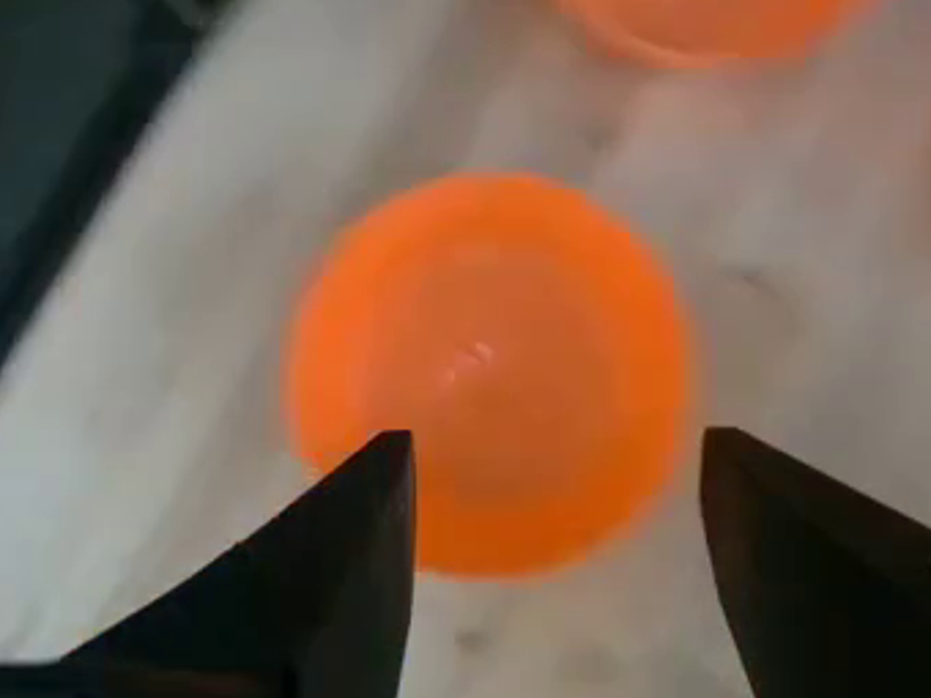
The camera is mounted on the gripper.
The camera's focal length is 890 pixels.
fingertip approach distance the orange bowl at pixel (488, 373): 18.2 centimeters.
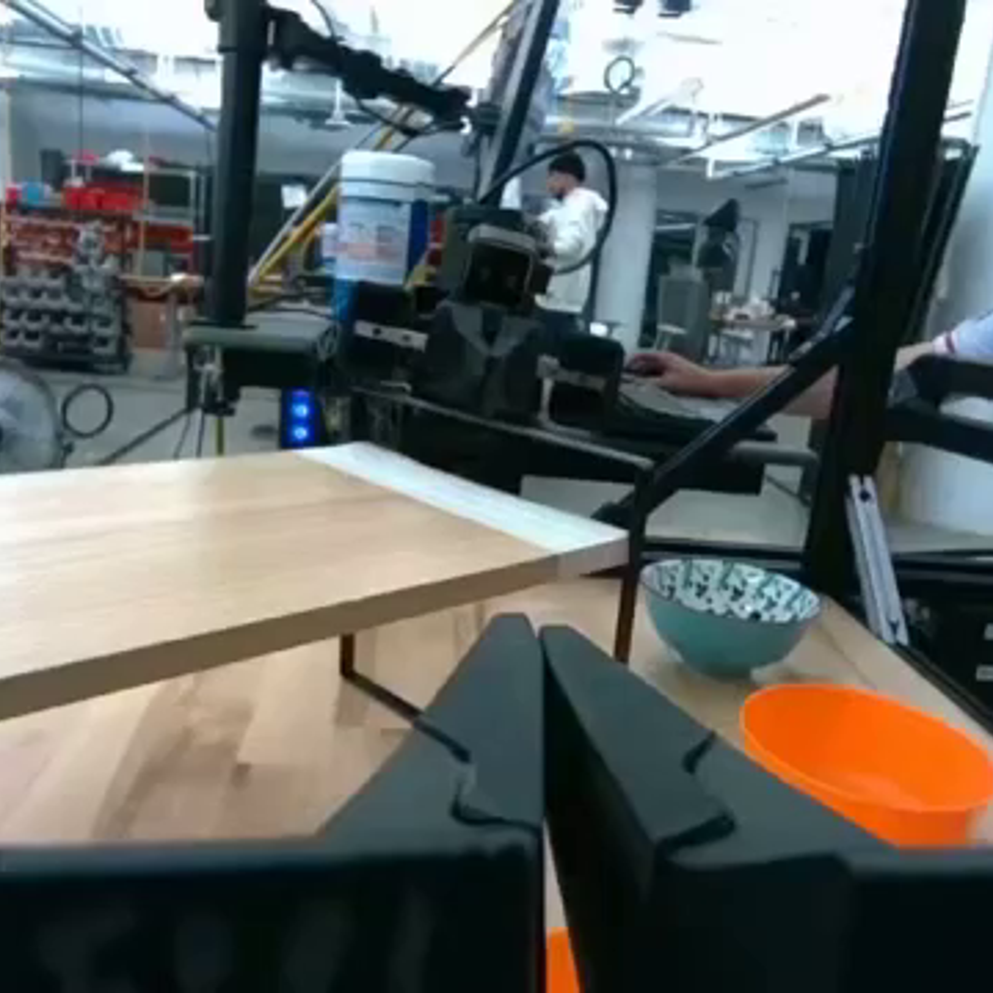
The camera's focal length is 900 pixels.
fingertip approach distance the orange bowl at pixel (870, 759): 28.9 centimeters.
